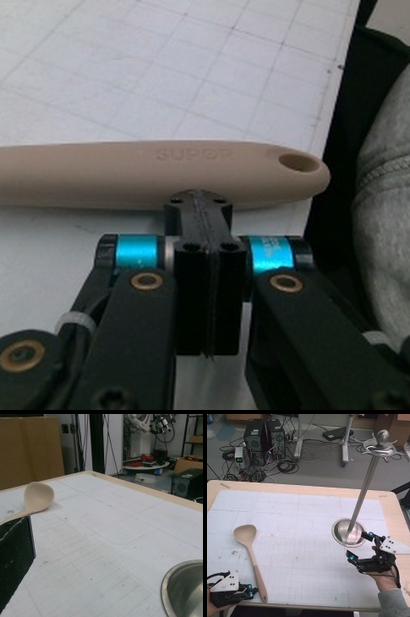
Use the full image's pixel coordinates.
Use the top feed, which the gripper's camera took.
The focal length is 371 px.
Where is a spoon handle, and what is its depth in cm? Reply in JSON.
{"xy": [79, 174], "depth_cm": 9.5}
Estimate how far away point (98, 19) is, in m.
0.170
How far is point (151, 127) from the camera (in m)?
0.136
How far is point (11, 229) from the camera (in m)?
0.110
